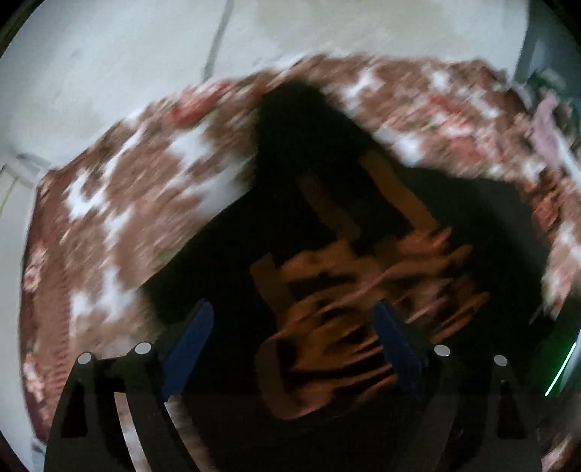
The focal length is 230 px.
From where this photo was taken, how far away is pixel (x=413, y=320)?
231mm
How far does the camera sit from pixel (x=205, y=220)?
343mm
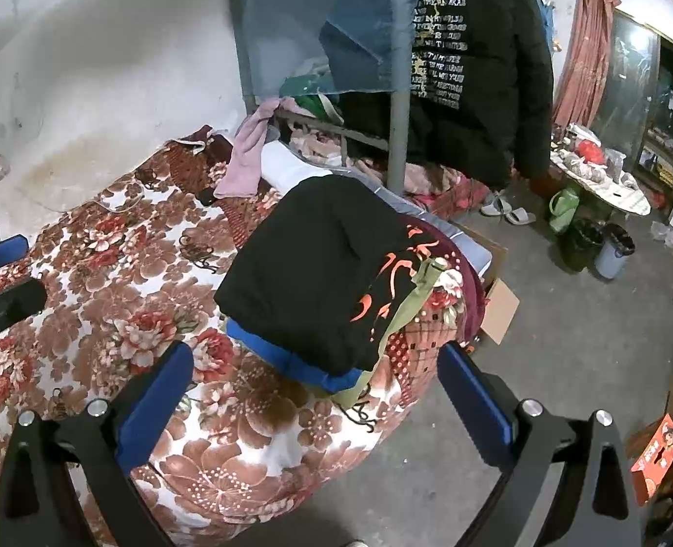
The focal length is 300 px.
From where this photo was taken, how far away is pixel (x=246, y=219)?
927mm
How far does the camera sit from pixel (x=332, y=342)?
380mm
